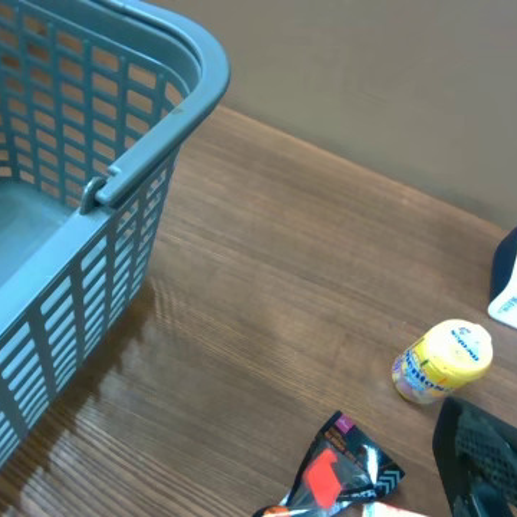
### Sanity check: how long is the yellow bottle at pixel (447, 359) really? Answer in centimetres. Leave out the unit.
10.5

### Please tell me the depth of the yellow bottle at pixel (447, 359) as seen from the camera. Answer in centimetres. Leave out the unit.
42.5

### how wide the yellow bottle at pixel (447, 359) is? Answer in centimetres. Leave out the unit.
5.4

